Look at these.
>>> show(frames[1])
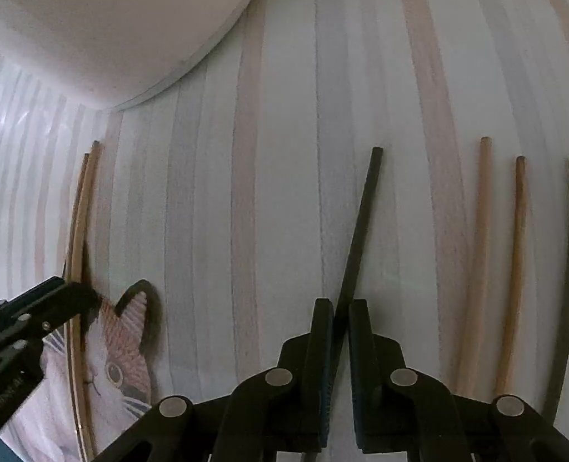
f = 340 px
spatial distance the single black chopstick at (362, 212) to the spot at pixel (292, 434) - 85 mm
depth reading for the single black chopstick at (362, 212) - 125 mm
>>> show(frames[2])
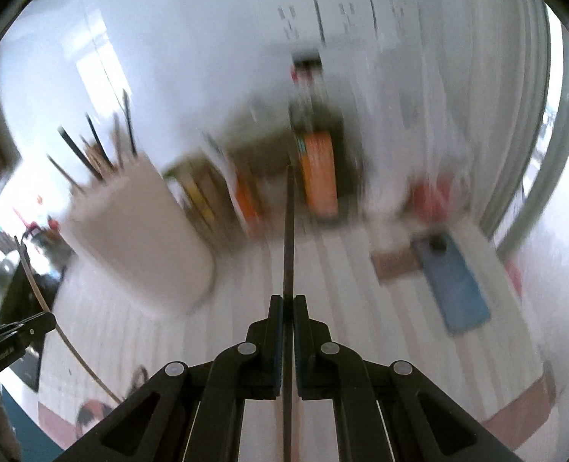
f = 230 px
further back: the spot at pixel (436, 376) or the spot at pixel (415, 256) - the spot at pixel (415, 256)
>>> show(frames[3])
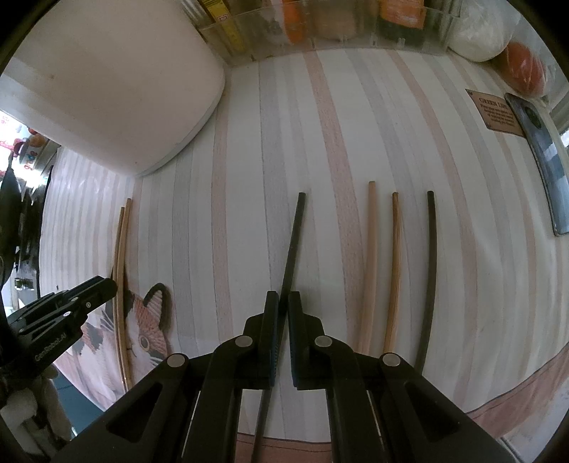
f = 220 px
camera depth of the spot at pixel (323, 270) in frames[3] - 123 mm
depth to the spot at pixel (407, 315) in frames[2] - 252 mm
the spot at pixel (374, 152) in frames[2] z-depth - 257 mm
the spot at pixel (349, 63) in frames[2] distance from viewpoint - 284 mm
